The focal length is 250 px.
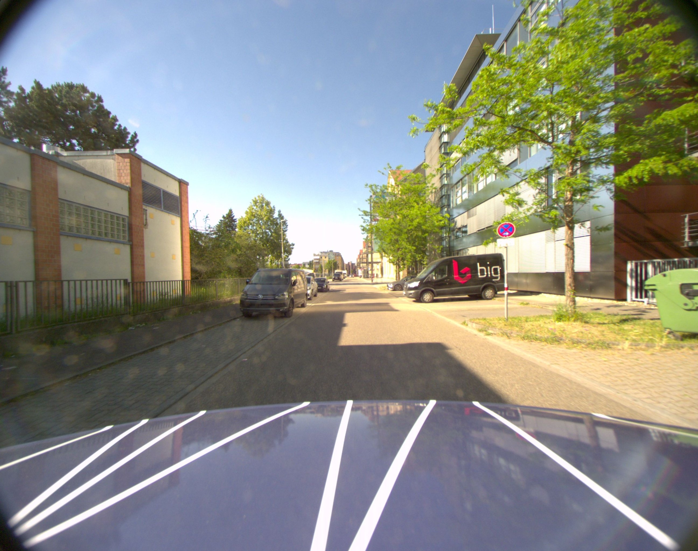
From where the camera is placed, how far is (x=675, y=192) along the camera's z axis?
9.46 meters

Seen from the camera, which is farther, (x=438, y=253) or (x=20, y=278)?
(x=438, y=253)

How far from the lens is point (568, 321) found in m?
6.11

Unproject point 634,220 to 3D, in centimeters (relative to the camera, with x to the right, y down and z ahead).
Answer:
(1098, -222, 949)

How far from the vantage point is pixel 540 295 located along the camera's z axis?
13482 mm

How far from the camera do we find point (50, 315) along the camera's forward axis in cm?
657

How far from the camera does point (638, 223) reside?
31.3 ft

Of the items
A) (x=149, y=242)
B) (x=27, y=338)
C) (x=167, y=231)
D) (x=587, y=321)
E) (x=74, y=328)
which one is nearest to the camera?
(x=27, y=338)

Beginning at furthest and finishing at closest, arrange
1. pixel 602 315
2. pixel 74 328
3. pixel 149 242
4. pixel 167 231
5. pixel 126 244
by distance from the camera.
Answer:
pixel 167 231, pixel 149 242, pixel 126 244, pixel 602 315, pixel 74 328

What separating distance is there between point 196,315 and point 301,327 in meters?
5.11

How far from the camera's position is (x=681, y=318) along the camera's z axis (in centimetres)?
465

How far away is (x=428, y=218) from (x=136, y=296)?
2199 centimetres

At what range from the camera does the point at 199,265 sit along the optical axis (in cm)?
1690

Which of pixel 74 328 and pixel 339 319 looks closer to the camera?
pixel 74 328

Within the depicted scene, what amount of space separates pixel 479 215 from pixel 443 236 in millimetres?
6727

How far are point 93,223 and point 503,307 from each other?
15817mm

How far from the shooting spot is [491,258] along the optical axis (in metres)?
13.0

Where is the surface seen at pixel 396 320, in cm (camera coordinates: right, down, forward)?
(167, 154, 892)

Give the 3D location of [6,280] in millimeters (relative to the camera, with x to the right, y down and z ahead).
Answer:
(-8288, 45, 5906)

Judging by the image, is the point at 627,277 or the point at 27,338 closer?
the point at 27,338

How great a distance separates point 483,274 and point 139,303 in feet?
51.2

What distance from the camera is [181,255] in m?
11.9

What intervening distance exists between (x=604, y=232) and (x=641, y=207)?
3.79 m
